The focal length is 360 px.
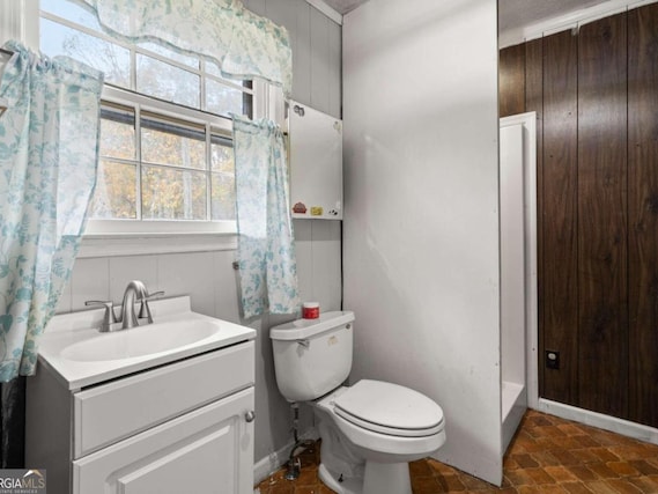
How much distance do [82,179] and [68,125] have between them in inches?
6.4

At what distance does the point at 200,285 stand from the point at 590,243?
2.19 metres

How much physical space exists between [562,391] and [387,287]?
53.7 inches

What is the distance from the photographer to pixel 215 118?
1.58 metres

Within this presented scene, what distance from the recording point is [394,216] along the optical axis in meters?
1.95

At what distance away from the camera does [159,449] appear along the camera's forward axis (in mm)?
969

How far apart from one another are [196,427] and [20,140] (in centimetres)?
92

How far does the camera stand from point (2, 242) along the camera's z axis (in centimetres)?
96

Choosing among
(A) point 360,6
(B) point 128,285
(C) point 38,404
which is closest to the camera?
(C) point 38,404

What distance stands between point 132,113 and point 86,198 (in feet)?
1.32

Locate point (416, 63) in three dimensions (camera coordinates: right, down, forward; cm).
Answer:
(46, -96, 185)

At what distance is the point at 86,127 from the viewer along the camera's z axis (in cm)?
113

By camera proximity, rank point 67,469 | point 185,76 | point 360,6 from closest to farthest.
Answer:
point 67,469 < point 185,76 < point 360,6

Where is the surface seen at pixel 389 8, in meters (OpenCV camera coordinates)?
(0.33, -1.31, 1.96)

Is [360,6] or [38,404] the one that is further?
[360,6]

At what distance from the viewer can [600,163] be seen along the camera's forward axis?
6.67ft

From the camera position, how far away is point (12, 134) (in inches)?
38.5

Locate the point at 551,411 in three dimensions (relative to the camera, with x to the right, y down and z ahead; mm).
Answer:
(1433, 1059, 2249)

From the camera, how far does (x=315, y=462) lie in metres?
1.82

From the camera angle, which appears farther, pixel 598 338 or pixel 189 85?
pixel 598 338

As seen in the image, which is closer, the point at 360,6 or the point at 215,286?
the point at 215,286

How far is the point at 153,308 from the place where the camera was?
1340mm

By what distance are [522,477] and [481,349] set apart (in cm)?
64
